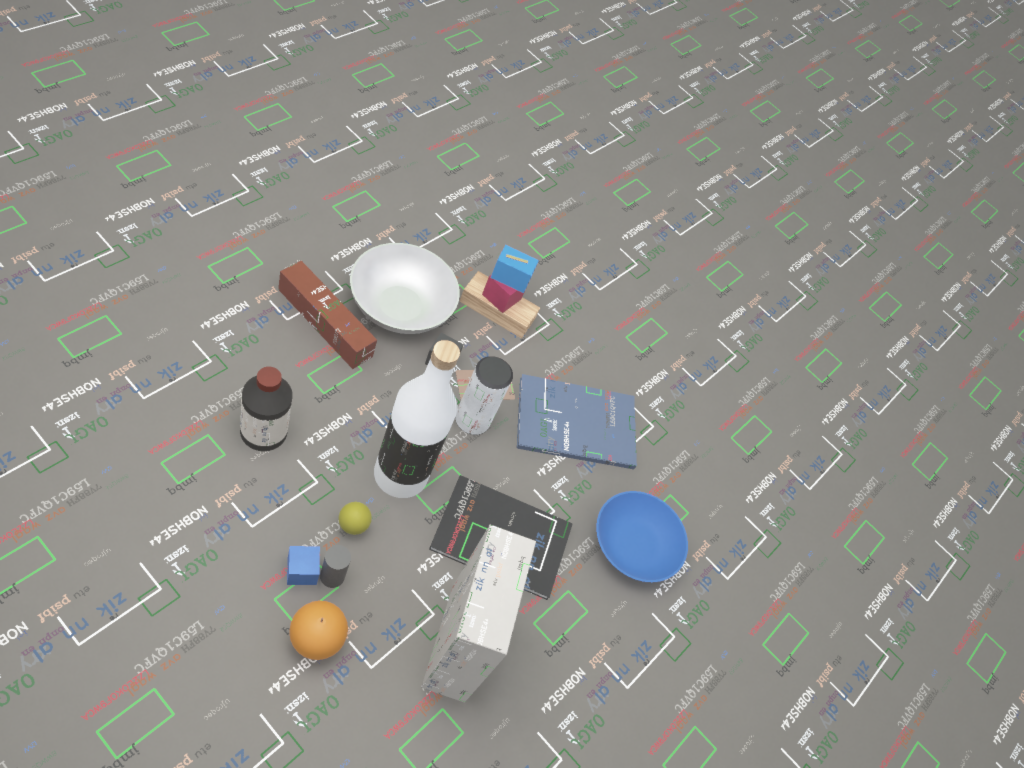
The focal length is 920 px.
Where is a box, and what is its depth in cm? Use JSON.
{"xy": [327, 314], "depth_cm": 132.8}
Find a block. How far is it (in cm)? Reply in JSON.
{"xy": [507, 319], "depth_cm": 144.2}
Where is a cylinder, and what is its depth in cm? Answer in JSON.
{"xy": [335, 566], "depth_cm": 111.0}
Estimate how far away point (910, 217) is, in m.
1.914
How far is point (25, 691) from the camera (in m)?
1.006
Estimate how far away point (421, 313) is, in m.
1.428
